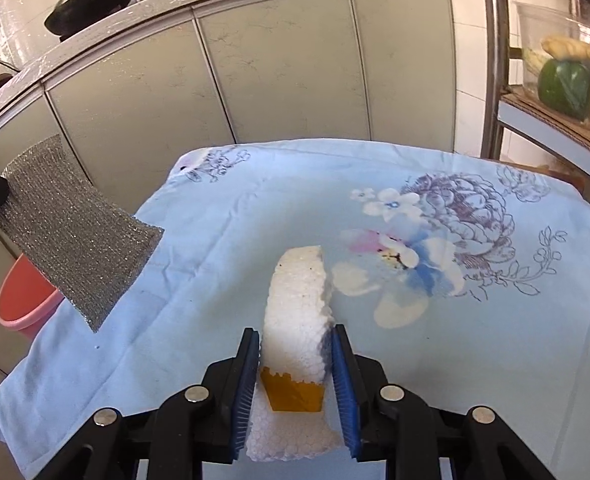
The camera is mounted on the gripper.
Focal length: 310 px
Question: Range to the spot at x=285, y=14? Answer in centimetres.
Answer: 60.6 centimetres

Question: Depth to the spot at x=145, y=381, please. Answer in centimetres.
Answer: 18.7 centimetres

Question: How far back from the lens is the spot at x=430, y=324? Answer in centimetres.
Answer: 18.3 centimetres

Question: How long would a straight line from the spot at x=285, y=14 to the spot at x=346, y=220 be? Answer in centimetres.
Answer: 63.3 centimetres

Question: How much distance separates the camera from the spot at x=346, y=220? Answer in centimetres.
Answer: 27.1 centimetres

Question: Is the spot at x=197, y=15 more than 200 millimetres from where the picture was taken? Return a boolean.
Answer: true

